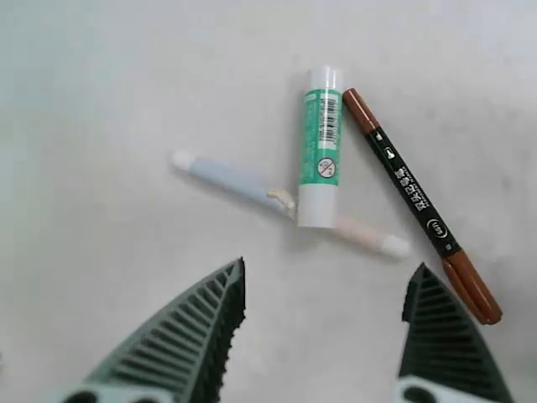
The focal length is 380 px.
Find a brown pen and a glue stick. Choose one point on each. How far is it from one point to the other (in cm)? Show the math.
Brown pen: pixel (465, 279), depth ≈ 19.8 cm
Glue stick: pixel (320, 172), depth ≈ 21.0 cm
Difference across the image ≈ 9.3 cm
Depth difference = 21.0 - 19.8 = 1.2 cm
Total distance = √(difference across the image² + depth difference²) = √(9.3² + 1.2²) = 9.4 cm
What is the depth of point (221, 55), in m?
0.226
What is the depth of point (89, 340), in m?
0.264
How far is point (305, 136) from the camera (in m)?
0.214
